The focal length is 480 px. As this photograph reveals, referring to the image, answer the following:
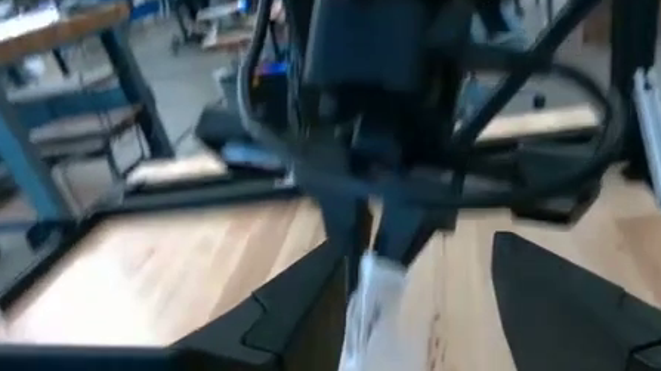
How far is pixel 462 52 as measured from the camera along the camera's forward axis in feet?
0.59

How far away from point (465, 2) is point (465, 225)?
1.197 feet

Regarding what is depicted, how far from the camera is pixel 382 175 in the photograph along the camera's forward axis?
21.7cm

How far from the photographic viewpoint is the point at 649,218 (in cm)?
45.3

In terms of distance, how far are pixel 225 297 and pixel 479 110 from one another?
1.174ft

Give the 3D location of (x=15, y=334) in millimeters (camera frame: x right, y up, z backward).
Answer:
(-341, -162, -554)

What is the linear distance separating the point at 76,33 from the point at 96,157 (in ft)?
1.59

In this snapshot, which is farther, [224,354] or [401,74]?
[401,74]

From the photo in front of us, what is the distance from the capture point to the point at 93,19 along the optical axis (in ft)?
5.45

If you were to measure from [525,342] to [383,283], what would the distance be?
0.411ft

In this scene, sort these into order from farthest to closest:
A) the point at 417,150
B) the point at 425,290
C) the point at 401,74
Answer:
1. the point at 425,290
2. the point at 417,150
3. the point at 401,74

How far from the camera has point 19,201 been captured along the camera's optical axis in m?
1.95

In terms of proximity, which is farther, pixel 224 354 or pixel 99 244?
pixel 99 244

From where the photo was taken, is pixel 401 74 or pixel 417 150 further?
pixel 417 150

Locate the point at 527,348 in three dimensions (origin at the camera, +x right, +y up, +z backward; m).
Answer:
(0.036, -0.029, -0.084)

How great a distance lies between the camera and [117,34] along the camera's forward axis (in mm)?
1841

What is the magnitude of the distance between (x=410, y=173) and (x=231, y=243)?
17.22 inches

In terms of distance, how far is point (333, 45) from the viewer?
6.79 inches

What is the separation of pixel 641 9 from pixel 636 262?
260mm

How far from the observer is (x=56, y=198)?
58.79 inches

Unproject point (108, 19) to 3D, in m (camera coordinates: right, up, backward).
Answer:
(-0.776, 0.584, -1.732)

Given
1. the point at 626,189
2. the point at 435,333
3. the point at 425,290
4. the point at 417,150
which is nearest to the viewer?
the point at 417,150

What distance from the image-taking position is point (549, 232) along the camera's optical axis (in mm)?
473
